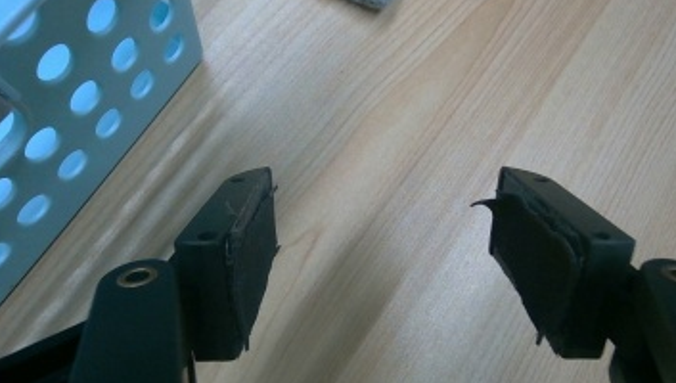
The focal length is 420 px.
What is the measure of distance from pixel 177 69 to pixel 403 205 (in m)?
0.090

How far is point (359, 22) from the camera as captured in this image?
0.169 m

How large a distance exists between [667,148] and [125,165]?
0.214 m

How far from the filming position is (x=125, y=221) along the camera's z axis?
138mm

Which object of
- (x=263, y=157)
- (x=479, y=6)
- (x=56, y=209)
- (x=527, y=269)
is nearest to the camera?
(x=527, y=269)

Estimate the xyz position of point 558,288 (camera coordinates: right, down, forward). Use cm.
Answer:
(4.3, 1.9, 7.8)

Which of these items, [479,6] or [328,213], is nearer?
[328,213]

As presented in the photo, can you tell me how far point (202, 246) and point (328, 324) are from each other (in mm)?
75

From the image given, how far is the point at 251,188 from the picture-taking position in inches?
3.69

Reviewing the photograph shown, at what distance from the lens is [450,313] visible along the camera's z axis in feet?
0.465

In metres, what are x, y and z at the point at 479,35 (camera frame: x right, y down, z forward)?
(0.060, -0.066, 0.174)

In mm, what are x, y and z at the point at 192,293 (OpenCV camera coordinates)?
(-26, 18, 75)

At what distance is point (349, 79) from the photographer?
16.1cm

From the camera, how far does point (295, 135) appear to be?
15.3 cm

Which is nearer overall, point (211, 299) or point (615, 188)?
point (211, 299)

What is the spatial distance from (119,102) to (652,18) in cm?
22.6

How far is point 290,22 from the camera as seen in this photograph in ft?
0.541

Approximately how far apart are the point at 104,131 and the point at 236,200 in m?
0.061

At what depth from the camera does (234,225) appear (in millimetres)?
78

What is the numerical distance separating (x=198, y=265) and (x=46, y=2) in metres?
0.058

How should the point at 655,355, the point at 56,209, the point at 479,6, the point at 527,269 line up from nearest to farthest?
the point at 655,355, the point at 527,269, the point at 56,209, the point at 479,6

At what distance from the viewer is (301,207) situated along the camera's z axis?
146mm

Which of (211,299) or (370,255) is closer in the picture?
(211,299)
